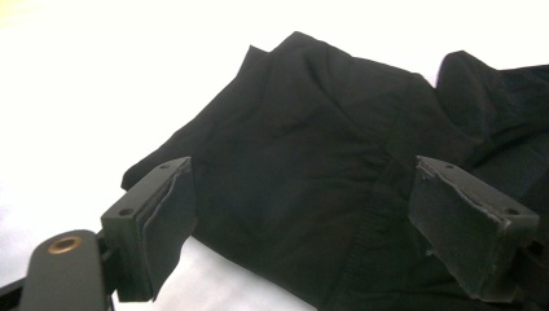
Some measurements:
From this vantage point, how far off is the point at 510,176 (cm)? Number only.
18.9

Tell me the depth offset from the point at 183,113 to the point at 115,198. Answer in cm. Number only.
-3.6

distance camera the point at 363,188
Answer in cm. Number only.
17.2

